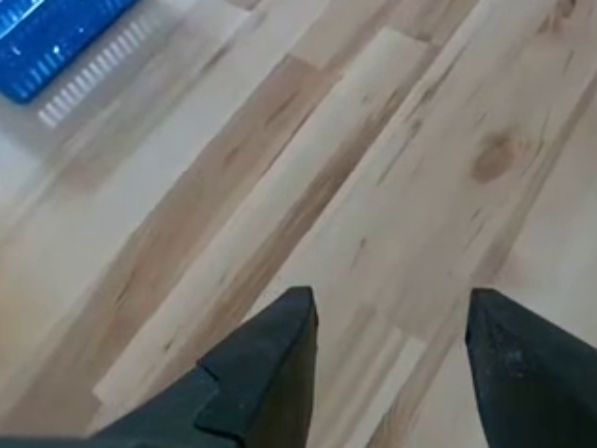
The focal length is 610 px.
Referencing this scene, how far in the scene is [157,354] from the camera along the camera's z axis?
0.323 meters

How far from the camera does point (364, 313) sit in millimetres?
310

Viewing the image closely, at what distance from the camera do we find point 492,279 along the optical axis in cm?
30.4

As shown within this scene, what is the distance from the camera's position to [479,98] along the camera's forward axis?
354 millimetres

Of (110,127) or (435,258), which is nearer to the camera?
(435,258)

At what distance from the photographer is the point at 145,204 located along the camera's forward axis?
367mm

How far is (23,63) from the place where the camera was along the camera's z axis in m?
0.399

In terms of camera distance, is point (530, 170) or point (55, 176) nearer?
point (530, 170)

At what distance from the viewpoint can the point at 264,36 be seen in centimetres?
40.9

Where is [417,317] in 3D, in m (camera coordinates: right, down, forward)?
(0.060, 0.047, 0.303)

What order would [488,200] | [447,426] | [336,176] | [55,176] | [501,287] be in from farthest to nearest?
1. [55,176]
2. [336,176]
3. [488,200]
4. [501,287]
5. [447,426]

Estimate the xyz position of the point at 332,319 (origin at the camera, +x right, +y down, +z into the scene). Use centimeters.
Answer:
(1.8, 4.8, 31.2)

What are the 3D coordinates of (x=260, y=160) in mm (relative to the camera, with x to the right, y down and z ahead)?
(-22, -38, 365)

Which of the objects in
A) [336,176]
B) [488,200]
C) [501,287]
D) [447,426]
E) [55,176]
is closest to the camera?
[447,426]

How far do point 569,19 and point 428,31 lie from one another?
8.8cm

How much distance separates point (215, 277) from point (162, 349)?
46mm

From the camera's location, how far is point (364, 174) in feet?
1.138

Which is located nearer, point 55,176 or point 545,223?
point 545,223

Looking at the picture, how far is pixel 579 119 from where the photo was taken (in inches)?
13.18

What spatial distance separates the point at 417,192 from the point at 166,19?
226 millimetres

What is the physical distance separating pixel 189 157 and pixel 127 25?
13.1 cm

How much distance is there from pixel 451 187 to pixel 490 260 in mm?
48

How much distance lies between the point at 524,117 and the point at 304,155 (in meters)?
0.130
